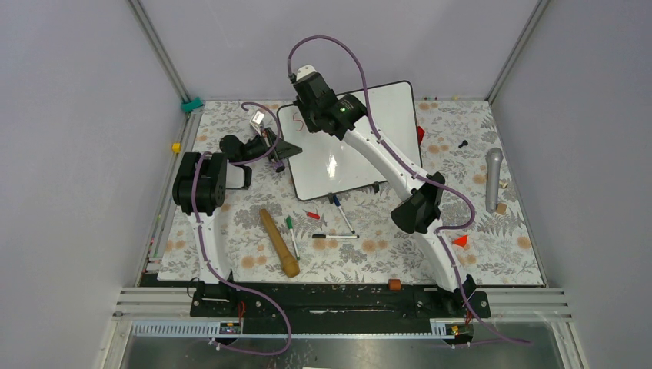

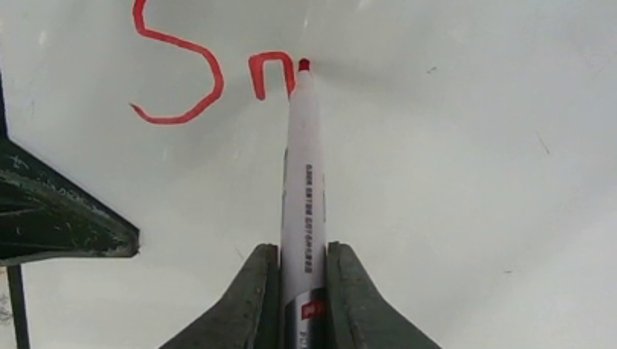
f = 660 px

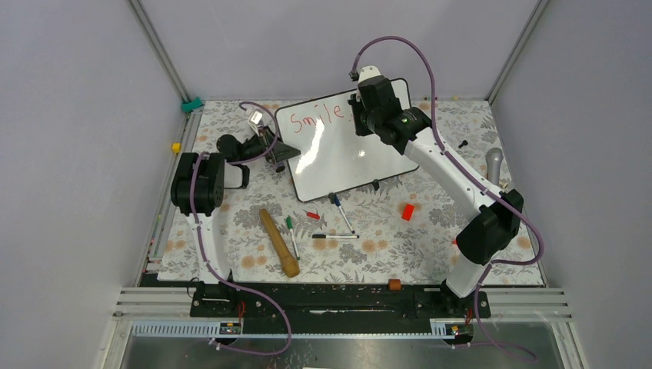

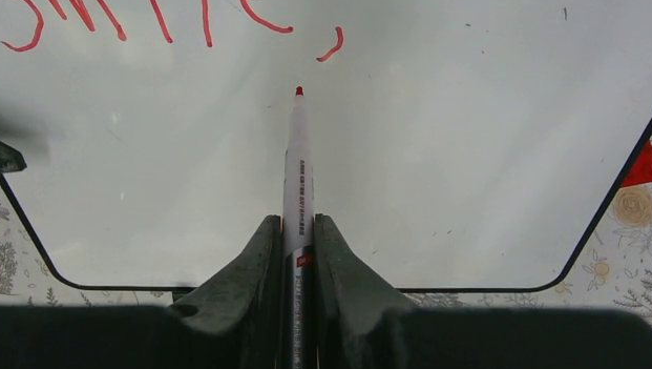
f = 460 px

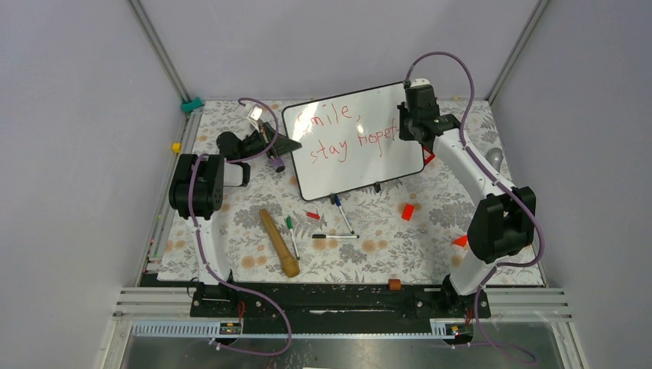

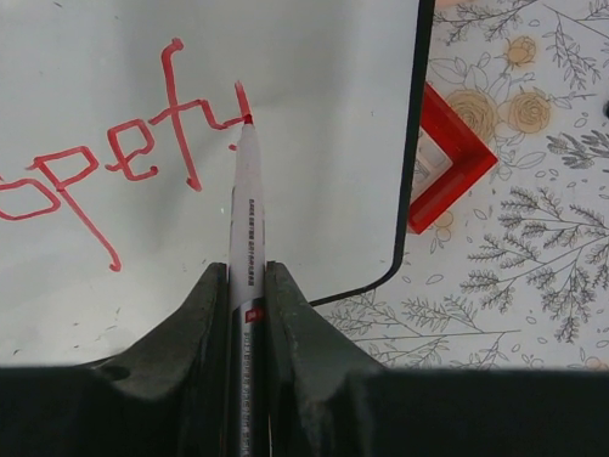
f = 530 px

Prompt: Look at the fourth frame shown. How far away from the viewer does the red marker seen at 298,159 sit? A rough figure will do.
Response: 157 mm

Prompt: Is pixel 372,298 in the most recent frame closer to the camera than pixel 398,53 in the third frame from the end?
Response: no

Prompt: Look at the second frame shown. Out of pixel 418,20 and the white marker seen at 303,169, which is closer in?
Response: the white marker seen at 303,169

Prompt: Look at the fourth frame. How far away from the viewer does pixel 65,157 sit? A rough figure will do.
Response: 279 mm

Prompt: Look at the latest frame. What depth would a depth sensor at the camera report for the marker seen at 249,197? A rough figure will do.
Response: 157 mm

